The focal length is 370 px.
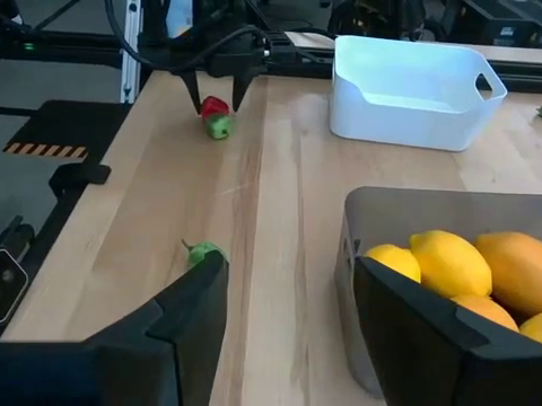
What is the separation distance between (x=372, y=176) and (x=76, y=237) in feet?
1.054

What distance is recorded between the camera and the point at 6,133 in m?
1.833

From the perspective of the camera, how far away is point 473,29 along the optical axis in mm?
1937

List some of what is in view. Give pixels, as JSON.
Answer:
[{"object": "clear bin", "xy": [439, 226]}]

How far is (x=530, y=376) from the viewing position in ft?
0.155

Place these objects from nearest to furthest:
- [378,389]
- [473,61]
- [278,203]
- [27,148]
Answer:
[378,389]
[278,203]
[473,61]
[27,148]

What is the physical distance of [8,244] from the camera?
28.7cm

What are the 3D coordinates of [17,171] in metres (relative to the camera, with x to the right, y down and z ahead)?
(-1.165, -0.143, 1.629)

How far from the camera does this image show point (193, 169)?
419 millimetres

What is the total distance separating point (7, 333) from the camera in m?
0.270

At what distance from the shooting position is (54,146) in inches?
69.56

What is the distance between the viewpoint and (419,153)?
46.4 cm

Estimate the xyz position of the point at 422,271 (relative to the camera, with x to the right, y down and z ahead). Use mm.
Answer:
(120, 54, 291)

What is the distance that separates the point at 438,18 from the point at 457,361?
2638mm

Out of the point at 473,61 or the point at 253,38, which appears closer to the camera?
the point at 253,38

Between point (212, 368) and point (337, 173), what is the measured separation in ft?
1.189

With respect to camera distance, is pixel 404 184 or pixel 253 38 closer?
pixel 253 38

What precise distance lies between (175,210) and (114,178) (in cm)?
8.8
